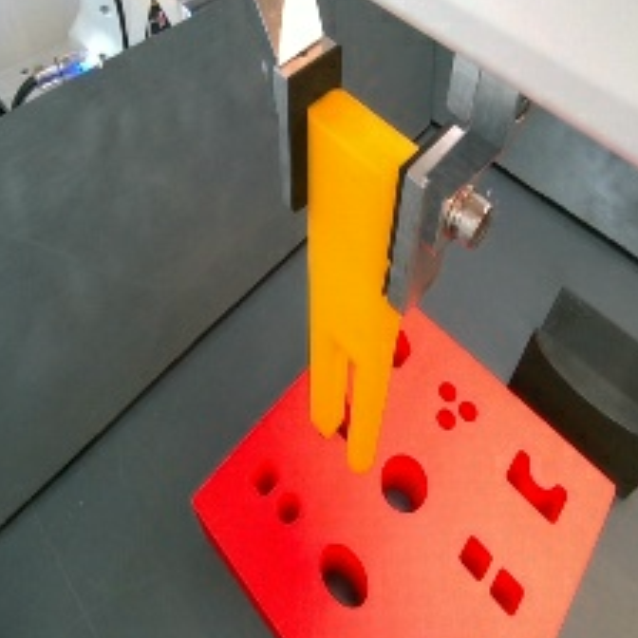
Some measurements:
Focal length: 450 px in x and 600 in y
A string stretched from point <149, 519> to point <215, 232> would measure 0.214m.
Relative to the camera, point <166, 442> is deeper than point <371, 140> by 0.273m.
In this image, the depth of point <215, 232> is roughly 0.458m.
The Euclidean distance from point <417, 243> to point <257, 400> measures 0.328m.
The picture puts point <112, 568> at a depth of 0.353m.
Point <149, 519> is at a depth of 0.372m.
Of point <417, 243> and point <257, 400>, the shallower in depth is point <417, 243>.
